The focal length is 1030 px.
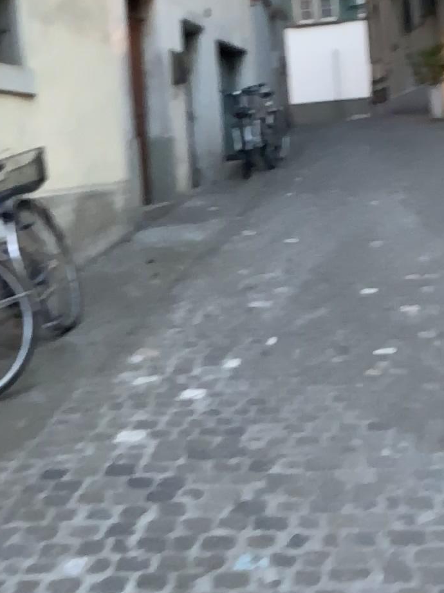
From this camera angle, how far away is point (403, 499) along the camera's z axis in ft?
9.91

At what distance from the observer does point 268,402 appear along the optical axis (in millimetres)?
3888

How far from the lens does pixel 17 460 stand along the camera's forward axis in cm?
352

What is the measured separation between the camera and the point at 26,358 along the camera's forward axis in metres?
4.51

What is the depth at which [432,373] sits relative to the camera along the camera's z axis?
4084mm

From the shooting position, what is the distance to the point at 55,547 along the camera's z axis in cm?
291

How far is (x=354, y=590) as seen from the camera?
2.56 m

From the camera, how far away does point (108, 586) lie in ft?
8.79

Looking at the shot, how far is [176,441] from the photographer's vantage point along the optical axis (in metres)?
3.58
